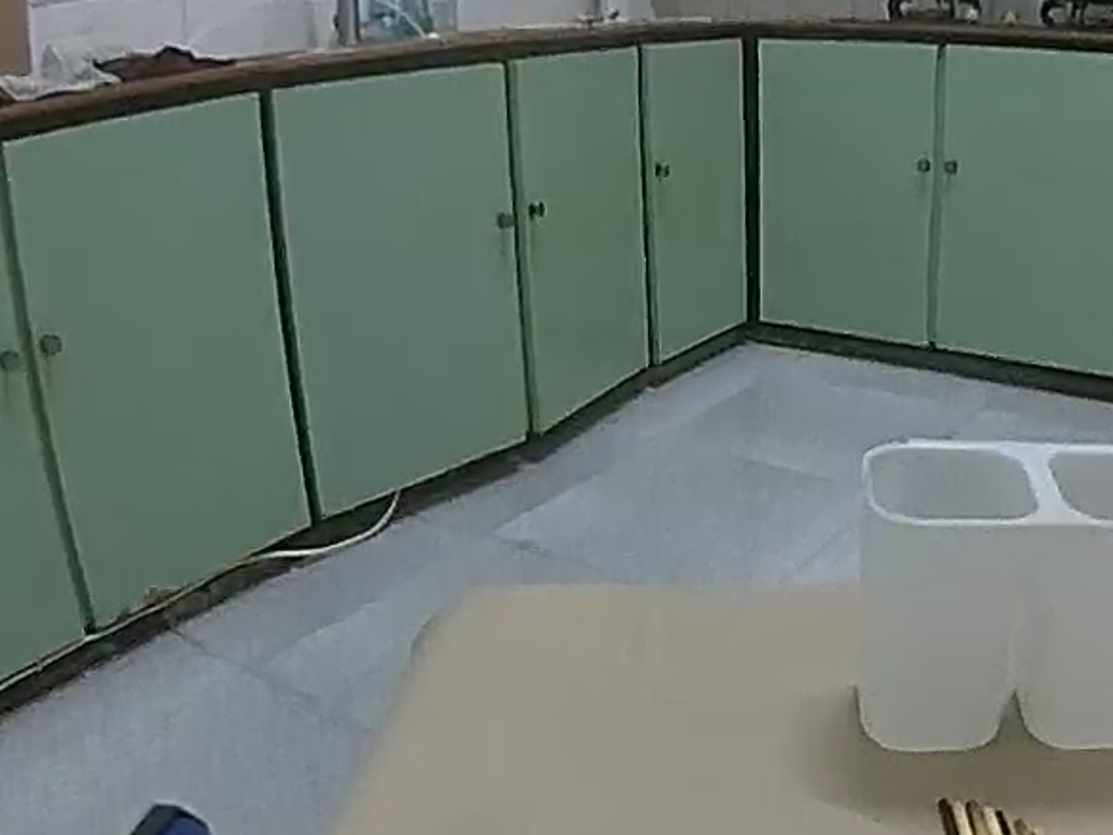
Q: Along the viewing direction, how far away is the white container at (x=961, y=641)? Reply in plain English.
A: It's 48.2 cm away.
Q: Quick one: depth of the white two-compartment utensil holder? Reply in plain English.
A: It's 46.3 cm away.
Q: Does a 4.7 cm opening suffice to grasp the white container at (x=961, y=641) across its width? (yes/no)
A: No
